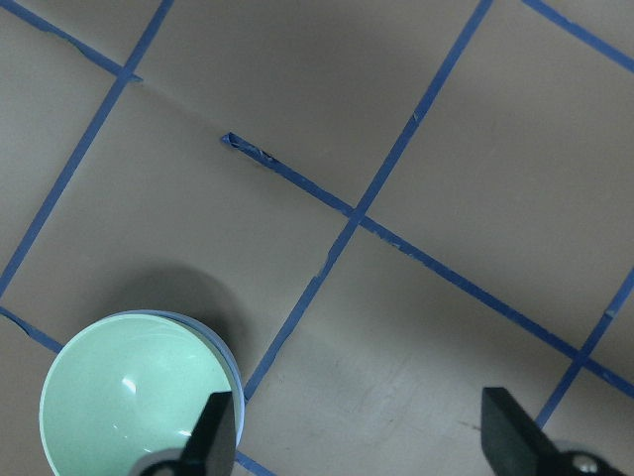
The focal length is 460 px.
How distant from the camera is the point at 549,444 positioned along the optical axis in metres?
0.11

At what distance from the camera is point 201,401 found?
40.3 centimetres

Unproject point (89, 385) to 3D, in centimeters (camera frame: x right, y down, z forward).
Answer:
(-18.4, 11.6, 36.6)

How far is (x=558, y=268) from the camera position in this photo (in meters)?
0.41

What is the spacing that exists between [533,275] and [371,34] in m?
0.26

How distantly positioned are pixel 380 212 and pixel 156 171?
20.3 centimetres

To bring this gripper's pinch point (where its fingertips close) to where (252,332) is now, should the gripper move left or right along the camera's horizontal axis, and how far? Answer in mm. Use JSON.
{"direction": "left", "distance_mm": 73}

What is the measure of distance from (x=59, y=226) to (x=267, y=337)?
21.0 cm

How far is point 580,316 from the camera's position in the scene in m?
0.41

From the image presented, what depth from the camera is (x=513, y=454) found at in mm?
123

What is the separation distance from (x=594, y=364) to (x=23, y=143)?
0.55 m

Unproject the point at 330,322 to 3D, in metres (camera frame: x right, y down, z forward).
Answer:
(0.010, 0.074, 0.412)

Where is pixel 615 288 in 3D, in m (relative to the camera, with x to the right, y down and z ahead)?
(0.265, 0.043, 0.410)

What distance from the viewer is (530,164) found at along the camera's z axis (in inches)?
16.01

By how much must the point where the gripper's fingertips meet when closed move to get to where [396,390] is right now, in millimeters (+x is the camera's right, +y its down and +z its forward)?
(57, 78, 253)

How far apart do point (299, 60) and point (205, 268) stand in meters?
0.20

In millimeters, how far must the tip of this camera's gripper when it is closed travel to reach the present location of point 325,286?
251

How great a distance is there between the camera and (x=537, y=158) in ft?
1.33

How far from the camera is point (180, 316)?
1.146 feet

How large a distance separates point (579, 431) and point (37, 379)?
19.38 inches

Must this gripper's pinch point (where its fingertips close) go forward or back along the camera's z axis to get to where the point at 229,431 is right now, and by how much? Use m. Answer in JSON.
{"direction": "back", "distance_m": 0.020}

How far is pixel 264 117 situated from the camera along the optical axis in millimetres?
406
